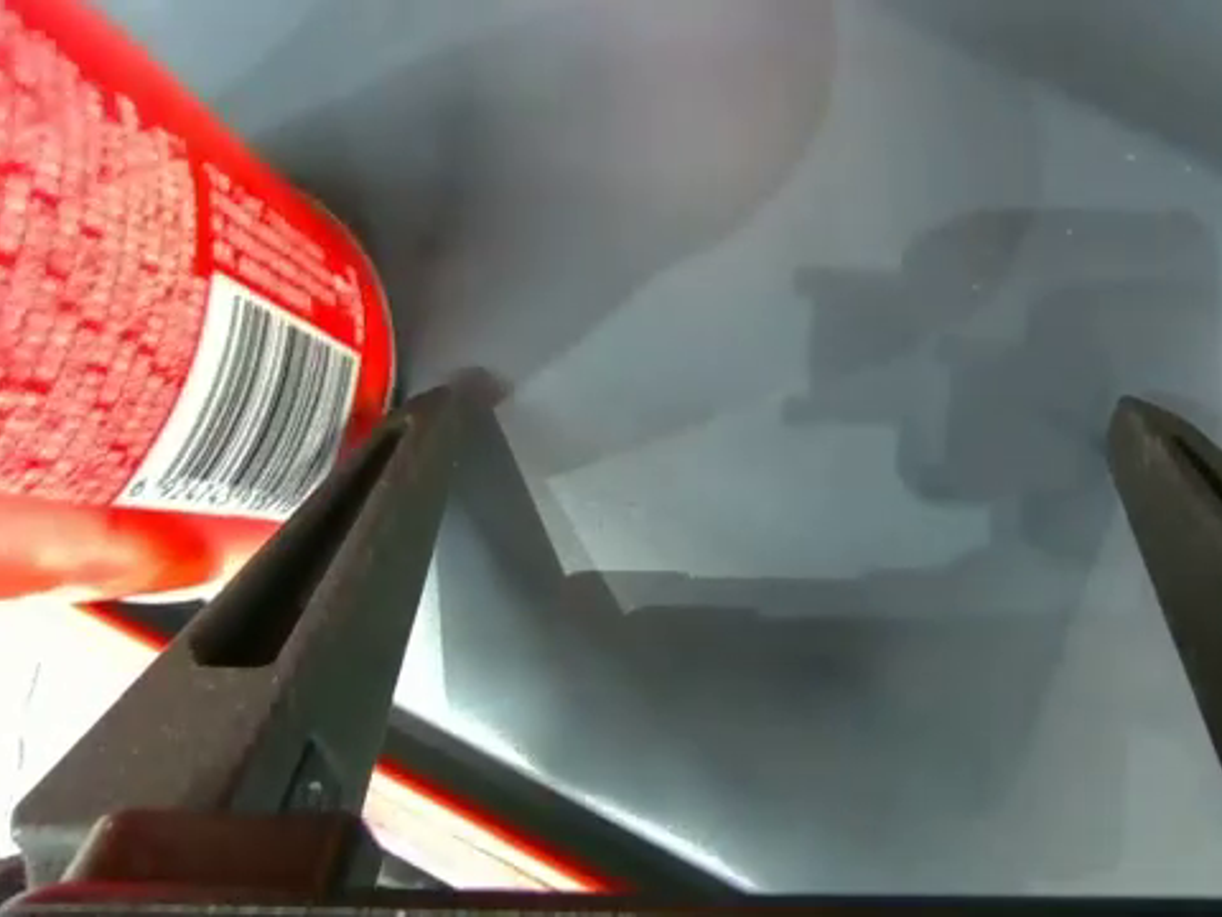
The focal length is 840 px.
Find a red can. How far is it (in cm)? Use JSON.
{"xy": [108, 281], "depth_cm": 7.8}
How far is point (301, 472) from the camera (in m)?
0.115
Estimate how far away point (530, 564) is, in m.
0.131
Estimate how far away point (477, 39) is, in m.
0.132
